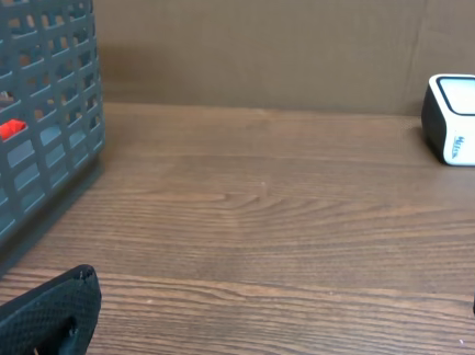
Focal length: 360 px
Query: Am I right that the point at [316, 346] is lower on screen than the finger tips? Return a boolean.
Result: True
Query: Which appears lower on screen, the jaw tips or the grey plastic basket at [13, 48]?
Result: The jaw tips
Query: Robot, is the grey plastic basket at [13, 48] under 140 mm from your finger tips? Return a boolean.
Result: False
